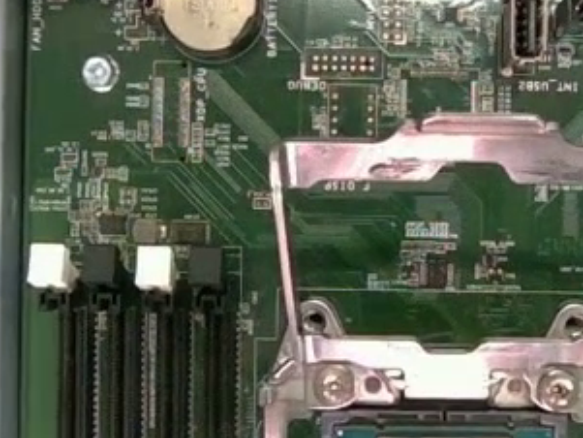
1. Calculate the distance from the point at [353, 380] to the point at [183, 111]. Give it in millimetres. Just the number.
67
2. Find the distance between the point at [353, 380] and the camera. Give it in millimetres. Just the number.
158
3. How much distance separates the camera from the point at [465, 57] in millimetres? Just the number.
161
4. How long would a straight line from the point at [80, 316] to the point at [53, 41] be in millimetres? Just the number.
59
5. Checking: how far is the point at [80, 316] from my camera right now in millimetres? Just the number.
166
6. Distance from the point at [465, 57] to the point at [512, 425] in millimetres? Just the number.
77
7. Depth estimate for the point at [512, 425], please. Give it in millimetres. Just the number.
153
